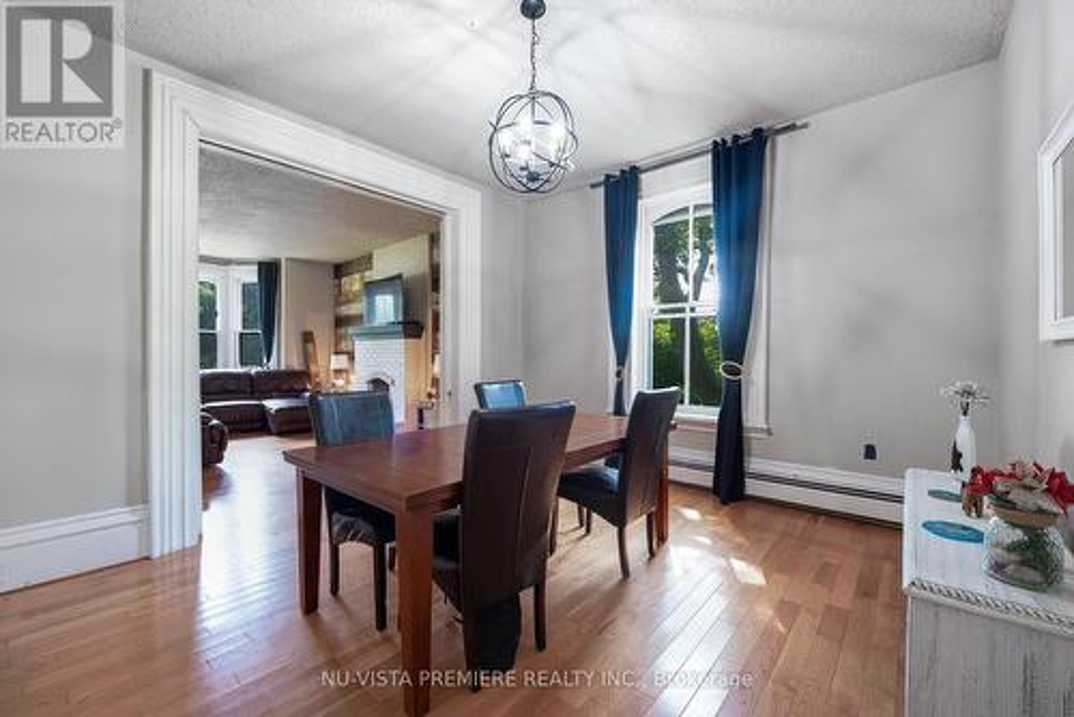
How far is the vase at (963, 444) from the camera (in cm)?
188.8
